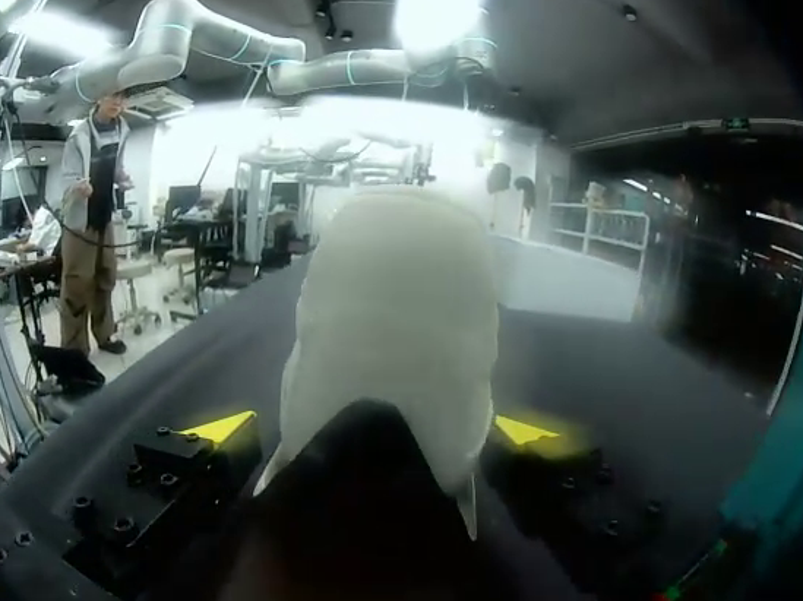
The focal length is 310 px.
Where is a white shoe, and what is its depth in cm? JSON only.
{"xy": [391, 318], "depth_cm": 6.6}
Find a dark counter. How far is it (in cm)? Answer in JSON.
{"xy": [208, 361], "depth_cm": 20.8}
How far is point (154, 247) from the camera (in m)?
3.95
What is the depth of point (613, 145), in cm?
313.8
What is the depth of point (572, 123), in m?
3.57
